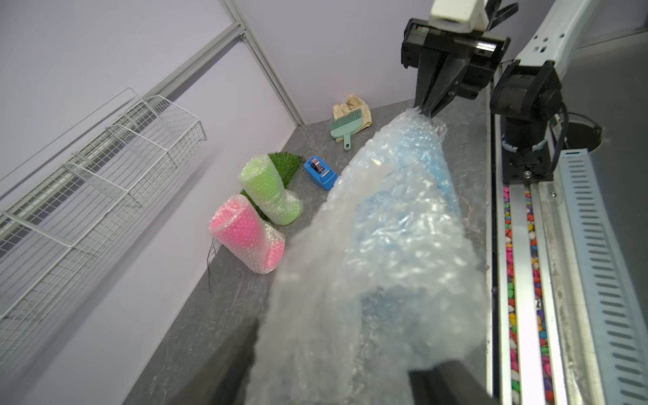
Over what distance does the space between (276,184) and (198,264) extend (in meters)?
0.378

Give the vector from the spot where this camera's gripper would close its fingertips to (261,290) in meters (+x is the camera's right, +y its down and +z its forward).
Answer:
(-0.155, 0.151, 0.446)

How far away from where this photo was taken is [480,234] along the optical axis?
0.389 meters

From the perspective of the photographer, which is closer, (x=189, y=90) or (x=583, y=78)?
(x=583, y=78)

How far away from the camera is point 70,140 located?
46.5 centimetres

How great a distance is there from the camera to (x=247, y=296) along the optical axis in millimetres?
551

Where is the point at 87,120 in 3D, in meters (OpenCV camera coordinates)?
(-0.515, -0.161, 0.488)

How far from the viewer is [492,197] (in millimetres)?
418

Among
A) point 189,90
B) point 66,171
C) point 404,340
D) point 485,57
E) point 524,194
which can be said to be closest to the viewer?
point 404,340

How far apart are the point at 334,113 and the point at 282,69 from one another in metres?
0.251

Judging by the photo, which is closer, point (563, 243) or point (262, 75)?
point (563, 243)

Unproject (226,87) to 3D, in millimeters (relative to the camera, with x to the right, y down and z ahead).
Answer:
(-334, -353, 760)

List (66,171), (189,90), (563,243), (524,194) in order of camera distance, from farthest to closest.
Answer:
1. (189,90)
2. (66,171)
3. (524,194)
4. (563,243)

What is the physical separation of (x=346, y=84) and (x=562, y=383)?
0.823m

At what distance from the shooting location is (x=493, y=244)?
375 millimetres

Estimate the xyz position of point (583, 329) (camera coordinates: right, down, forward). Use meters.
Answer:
(0.310, 0.146, 0.273)

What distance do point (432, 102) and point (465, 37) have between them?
6.2cm

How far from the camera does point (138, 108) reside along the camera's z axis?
0.552 meters

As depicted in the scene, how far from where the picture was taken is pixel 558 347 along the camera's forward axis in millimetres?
275

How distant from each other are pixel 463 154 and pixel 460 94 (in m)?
0.291

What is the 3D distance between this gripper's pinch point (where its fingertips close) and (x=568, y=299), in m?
0.379

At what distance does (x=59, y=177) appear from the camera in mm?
452

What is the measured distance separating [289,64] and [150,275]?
0.774 meters

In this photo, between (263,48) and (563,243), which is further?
(263,48)

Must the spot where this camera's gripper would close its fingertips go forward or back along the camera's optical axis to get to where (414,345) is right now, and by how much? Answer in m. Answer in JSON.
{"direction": "back", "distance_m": 0.025}

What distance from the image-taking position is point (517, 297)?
321 mm

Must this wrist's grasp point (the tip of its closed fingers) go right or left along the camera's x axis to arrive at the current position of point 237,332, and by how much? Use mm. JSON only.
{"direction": "left", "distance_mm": 32}
